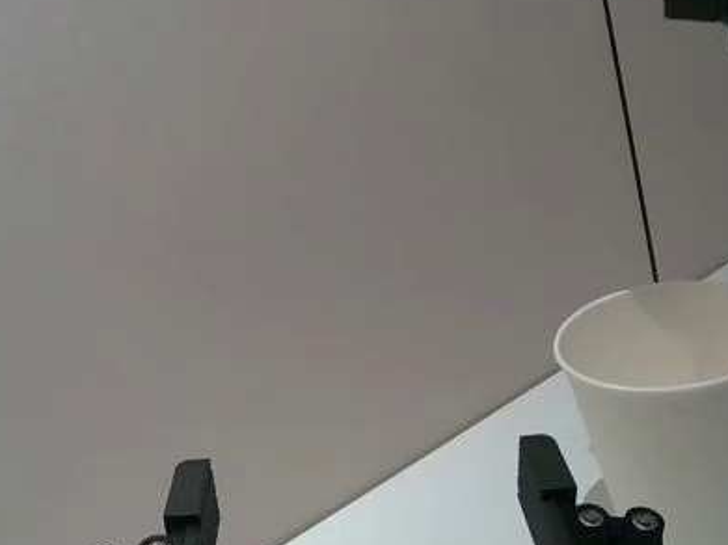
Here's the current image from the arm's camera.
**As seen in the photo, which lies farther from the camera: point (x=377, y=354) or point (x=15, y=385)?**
point (x=377, y=354)

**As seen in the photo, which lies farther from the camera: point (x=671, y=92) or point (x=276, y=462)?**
point (x=671, y=92)

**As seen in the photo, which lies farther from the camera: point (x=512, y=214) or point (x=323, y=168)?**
point (x=512, y=214)

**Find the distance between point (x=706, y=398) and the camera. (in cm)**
26.9

